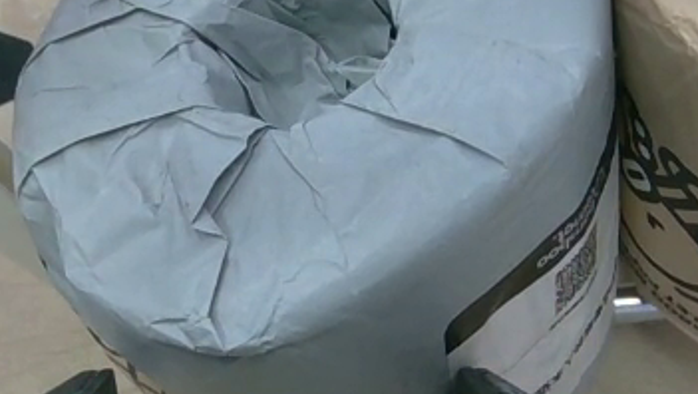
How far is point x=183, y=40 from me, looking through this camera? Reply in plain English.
Around 13.3 centimeters.
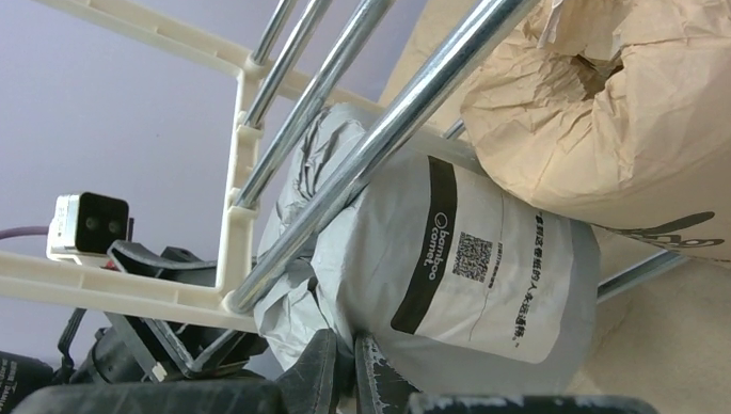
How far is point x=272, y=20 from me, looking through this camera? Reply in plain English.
Around 28.0 centimeters.
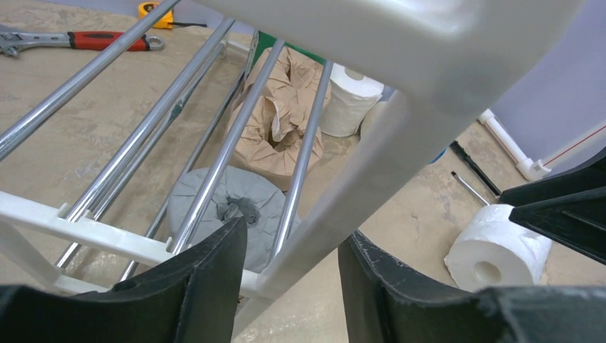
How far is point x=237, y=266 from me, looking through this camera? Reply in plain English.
Around 12.5 centimeters.
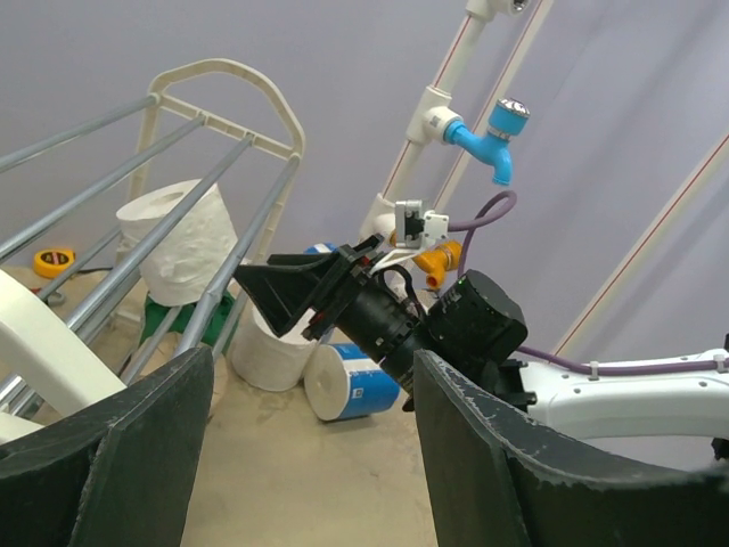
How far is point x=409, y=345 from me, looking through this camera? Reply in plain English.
Around 42.4 centimeters.
